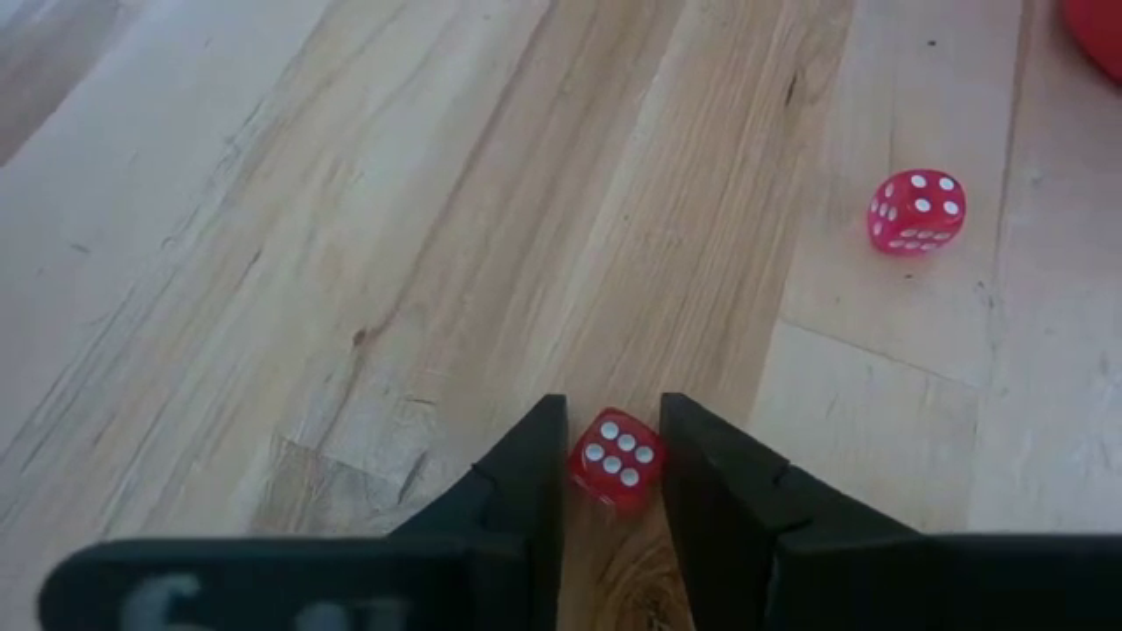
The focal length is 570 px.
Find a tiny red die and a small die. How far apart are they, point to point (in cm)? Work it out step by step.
Tiny red die: at (617, 454), depth: about 10.0 cm
Small die: at (917, 209), depth: about 11.5 cm
Difference across the image: about 7.8 cm
Depth difference = 11.5 - 10.0 = 1.5 cm
Straight-line distance = sqrt(difference across the image^2 + depth difference^2) = sqrt(7.8^2 + 1.5^2) = 7.9 cm
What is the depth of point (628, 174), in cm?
13.0
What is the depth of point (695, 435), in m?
0.09
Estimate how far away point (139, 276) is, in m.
0.12
